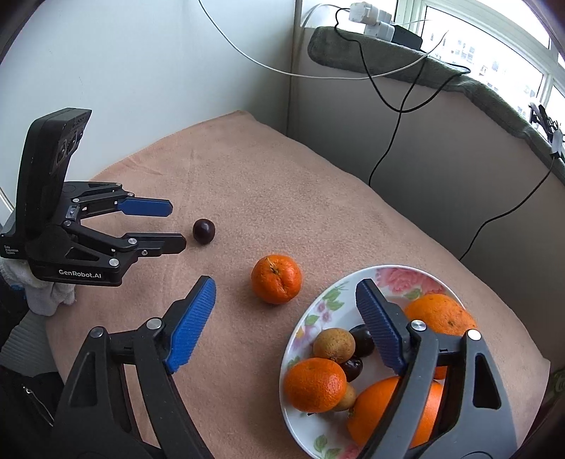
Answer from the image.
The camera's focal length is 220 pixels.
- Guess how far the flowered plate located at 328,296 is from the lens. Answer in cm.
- Roughly 15.2 centimetres.
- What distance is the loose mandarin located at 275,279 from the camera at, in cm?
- Approximately 16.1 centimetres.
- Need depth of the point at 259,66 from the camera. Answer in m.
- That's 0.353 metres.
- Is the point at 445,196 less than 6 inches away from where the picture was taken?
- No
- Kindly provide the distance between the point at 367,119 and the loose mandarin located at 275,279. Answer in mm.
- Around 338 millimetres.
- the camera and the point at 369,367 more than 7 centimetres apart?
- Yes
